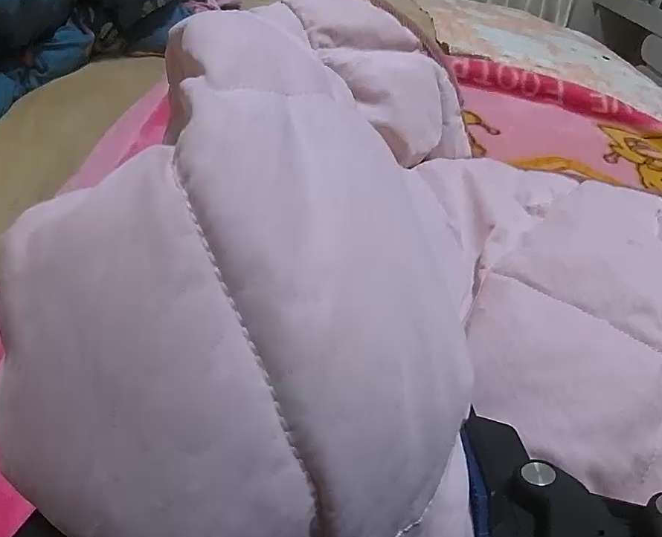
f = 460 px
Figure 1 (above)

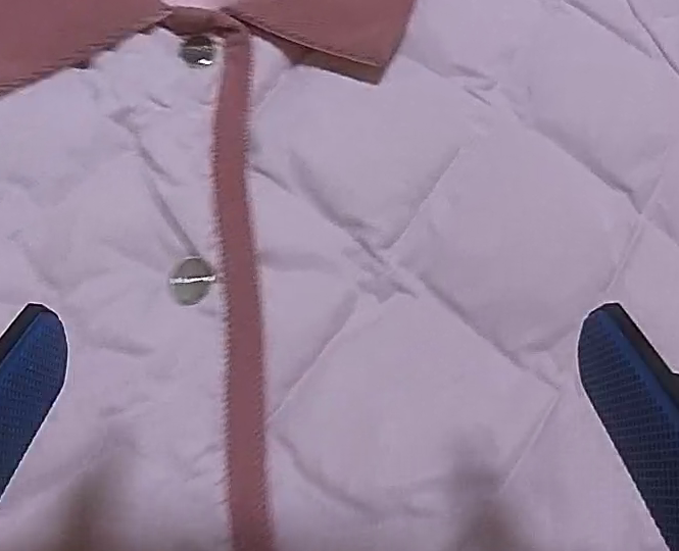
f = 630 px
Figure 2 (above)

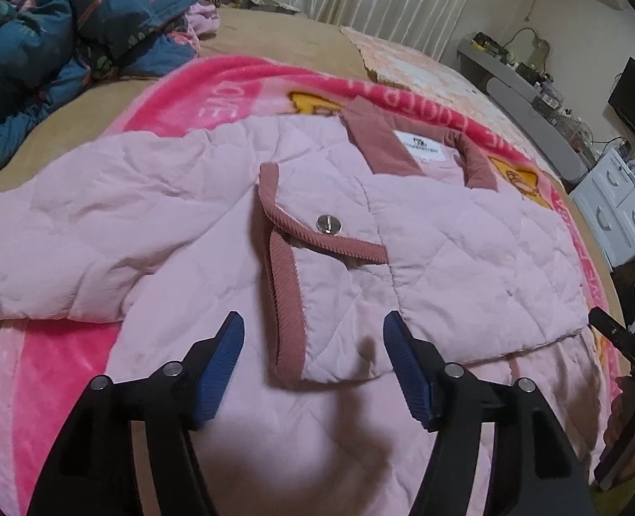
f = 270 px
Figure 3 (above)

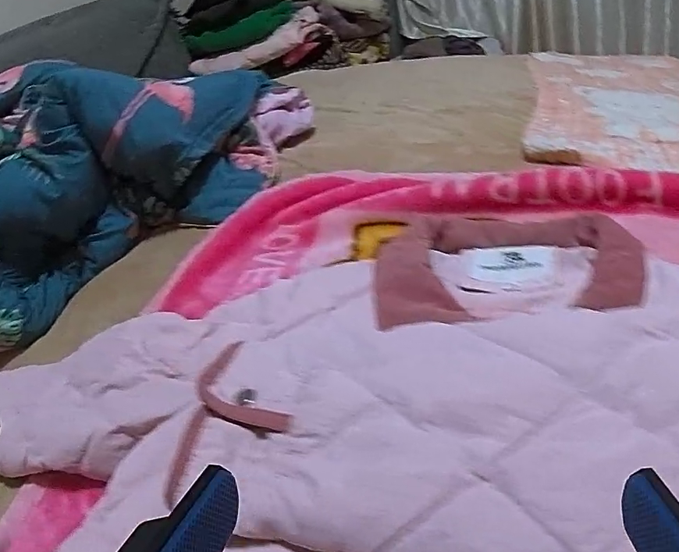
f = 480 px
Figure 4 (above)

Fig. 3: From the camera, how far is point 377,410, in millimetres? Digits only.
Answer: 134
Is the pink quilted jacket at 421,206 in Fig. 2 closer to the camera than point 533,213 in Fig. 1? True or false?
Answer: False
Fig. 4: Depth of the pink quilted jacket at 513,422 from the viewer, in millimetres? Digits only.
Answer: 232
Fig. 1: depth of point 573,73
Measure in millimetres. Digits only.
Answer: 852
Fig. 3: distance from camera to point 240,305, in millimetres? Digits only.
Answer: 145
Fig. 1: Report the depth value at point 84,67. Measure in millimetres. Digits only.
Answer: 603
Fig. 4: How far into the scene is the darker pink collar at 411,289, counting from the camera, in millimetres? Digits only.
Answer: 380
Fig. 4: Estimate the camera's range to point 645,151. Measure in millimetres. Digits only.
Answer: 594
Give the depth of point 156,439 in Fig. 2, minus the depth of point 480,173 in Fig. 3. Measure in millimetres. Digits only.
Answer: -123
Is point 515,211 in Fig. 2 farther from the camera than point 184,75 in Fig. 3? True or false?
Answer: False
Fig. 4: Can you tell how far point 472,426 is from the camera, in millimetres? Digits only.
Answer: 237
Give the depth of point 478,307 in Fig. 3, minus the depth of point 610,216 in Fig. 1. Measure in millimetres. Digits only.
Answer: -30
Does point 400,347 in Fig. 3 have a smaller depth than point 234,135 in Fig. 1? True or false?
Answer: False
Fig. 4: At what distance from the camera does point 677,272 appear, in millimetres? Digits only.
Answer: 325
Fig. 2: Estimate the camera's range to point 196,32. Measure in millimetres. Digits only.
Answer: 228
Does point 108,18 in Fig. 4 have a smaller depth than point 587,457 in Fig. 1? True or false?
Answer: False
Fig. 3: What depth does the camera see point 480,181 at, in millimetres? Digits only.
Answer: 293
